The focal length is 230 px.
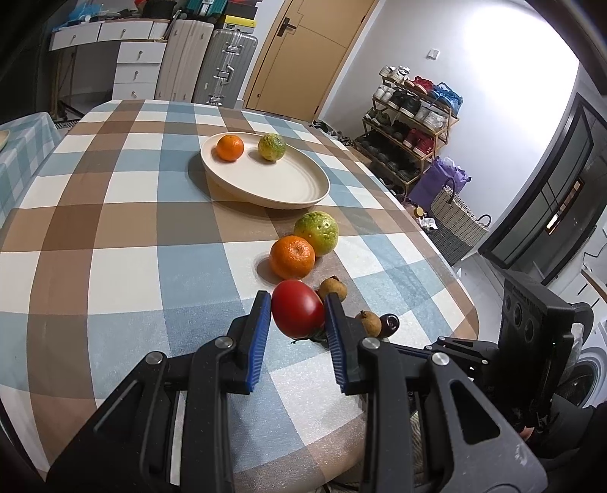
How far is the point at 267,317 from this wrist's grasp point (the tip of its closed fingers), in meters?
0.025

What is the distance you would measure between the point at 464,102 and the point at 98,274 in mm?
2070

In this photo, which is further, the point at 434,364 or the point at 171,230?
the point at 171,230

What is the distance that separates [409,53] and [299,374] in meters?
2.440

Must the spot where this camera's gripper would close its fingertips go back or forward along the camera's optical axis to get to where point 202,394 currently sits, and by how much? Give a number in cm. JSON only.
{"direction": "back", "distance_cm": 7.8}

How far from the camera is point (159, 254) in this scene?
18.1 centimetres

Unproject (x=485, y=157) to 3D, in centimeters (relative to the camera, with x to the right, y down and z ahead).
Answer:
(133.1, -56.3, 117.9)

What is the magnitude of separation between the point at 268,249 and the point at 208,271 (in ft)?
0.230

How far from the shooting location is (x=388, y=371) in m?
0.062

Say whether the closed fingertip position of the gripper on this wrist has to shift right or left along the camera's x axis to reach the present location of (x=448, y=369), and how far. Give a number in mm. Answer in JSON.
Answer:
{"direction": "right", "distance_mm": 51}

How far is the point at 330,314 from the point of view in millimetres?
105

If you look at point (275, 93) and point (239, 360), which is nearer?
point (239, 360)

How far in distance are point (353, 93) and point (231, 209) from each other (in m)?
2.457

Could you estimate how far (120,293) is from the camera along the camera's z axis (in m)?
0.140

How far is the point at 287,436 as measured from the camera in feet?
0.387

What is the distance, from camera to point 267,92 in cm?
204.5

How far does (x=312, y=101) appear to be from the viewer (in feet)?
7.584

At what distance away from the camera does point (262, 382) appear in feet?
0.471

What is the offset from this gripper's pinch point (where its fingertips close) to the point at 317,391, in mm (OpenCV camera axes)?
(15, 85, 22)

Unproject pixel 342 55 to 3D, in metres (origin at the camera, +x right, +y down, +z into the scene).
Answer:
(0.491, -1.984, 1.947)

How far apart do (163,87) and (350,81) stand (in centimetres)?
188.8

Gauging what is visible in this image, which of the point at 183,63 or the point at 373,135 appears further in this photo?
the point at 373,135

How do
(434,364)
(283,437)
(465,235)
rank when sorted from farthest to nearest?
(465,235)
(283,437)
(434,364)

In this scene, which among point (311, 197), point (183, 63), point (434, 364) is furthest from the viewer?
point (183, 63)

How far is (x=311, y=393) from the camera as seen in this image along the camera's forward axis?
150 mm

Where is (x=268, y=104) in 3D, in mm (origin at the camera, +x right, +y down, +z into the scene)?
(-305, -1393, 2161)

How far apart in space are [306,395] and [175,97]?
184.6cm
